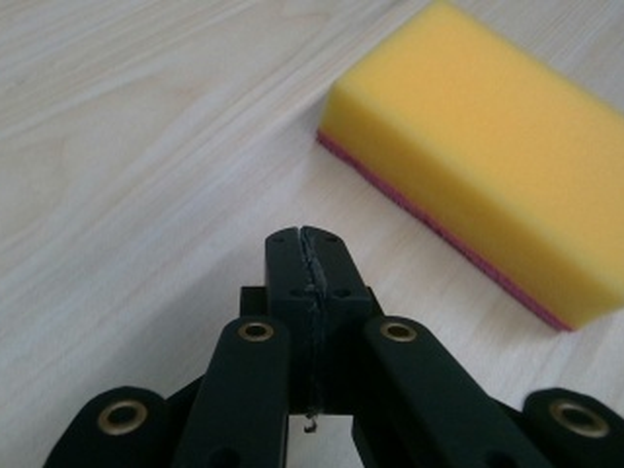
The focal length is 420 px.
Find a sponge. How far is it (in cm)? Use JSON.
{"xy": [537, 180], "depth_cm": 12.9}
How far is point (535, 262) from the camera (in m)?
0.129
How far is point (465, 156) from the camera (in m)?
0.131
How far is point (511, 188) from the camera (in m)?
0.127
